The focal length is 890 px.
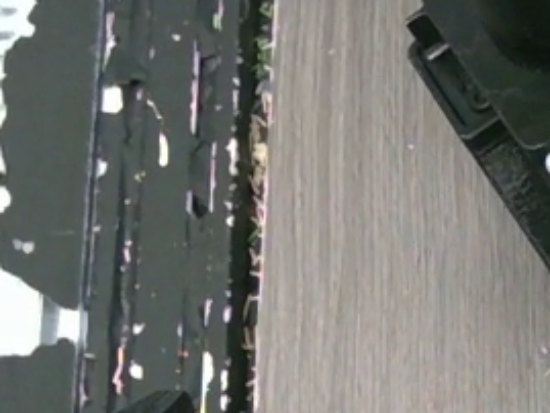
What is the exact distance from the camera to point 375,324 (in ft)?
1.054

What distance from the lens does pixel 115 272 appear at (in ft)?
1.191

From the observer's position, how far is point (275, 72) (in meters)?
0.368

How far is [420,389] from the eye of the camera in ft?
1.009

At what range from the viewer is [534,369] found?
0.295m

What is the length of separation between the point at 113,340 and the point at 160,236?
0.044 meters

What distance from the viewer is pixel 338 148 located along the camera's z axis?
0.348 metres

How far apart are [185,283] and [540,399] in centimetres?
14.3

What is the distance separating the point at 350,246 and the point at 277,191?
0.038 meters

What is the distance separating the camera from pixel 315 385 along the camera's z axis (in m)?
0.322

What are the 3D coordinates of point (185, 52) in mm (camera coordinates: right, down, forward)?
(-34, -62, 385)

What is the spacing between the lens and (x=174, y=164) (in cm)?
37.0

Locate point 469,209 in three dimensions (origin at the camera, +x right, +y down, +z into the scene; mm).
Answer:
(72, 1, 322)

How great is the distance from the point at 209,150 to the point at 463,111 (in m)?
0.158

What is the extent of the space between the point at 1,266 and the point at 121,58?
98mm

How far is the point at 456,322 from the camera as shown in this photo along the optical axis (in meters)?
0.310

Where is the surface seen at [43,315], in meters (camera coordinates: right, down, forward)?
(-0.087, 0.044, 0.366)
